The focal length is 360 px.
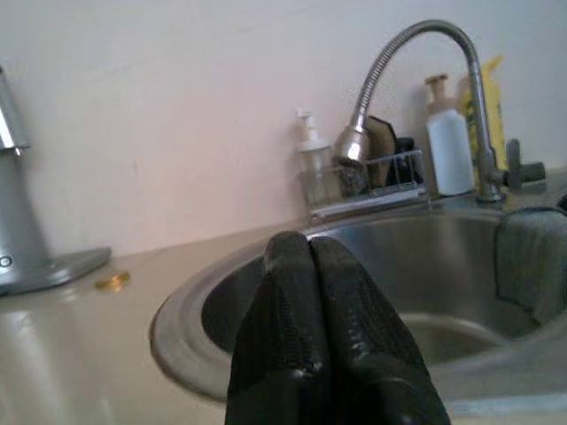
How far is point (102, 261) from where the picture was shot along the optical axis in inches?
26.07

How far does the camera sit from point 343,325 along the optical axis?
0.203ft

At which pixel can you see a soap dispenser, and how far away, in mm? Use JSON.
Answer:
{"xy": [312, 159], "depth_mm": 590}

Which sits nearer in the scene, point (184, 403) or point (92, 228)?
point (184, 403)

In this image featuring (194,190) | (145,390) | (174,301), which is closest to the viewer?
(145,390)

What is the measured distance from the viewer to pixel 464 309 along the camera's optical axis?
0.482m

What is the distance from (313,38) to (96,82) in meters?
0.403

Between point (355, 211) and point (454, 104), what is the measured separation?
21.9 centimetres

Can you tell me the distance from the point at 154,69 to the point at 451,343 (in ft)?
2.121

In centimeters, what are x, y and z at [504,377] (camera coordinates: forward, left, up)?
(17.3, -10.5, -8.0)

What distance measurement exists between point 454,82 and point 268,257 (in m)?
0.597

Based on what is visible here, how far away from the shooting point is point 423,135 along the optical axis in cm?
58.4

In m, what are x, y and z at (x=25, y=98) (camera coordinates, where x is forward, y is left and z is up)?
(0.677, 0.496, 0.217)

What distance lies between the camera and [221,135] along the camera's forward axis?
0.646 m

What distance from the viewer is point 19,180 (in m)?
0.695

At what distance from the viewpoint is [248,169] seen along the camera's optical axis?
65.1cm

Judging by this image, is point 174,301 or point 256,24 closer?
point 174,301

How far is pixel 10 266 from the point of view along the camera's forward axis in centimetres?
62.3

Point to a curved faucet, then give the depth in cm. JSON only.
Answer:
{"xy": [431, 27], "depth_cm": 42.5}
